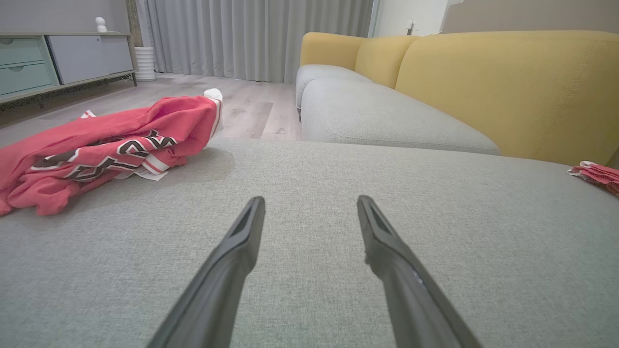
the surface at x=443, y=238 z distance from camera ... 23.5 cm
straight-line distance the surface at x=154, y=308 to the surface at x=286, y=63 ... 372.5 cm
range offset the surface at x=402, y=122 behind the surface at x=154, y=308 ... 54.9 cm
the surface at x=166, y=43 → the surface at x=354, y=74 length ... 286.9 cm
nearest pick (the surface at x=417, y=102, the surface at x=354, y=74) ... The surface at x=417, y=102
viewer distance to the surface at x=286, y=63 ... 338.7 cm
